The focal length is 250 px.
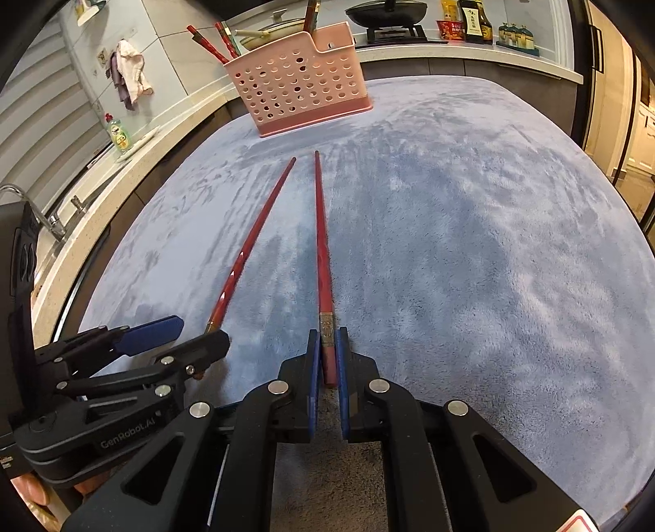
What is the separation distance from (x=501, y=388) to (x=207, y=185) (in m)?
0.375

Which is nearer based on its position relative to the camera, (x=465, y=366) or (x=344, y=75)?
(x=465, y=366)

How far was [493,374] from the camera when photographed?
0.308ft

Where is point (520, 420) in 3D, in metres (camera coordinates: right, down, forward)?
(0.087, 0.066, 0.076)

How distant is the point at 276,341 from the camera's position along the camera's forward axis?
14.0 cm

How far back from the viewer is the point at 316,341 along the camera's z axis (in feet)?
0.356

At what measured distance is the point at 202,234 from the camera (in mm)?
234

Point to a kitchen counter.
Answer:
(450, 53)

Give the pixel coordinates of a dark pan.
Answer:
(385, 12)

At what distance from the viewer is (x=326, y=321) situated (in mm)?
130

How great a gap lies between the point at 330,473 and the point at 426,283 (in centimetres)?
11.0

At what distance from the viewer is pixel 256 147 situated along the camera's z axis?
33.1 cm

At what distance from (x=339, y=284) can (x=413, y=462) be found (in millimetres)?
113

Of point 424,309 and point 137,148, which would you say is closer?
point 424,309

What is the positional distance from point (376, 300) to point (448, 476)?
0.099 meters

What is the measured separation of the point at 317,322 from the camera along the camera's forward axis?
0.459 ft

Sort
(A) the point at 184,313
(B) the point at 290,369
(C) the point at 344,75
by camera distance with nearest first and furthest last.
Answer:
(B) the point at 290,369 < (A) the point at 184,313 < (C) the point at 344,75

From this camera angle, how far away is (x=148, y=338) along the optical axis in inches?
5.61

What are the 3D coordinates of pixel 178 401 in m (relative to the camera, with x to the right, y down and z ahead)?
(-0.059, 0.050, 0.078)
